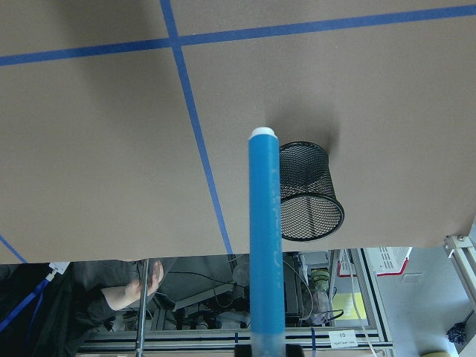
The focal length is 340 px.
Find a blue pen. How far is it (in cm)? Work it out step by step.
Pixel: (266, 293)
Opposite edges: (250, 242), (280, 241)
Span in pixels = sqrt((280 - 250)^2 + (242 - 241)^2) = 30 px
Real span: about 1.3 cm
Depth = focal length * real span / span in pixels = 340 * 1.3 / 30 = 14.7 cm
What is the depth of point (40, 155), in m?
0.475
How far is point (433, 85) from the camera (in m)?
0.383
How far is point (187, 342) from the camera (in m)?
1.127
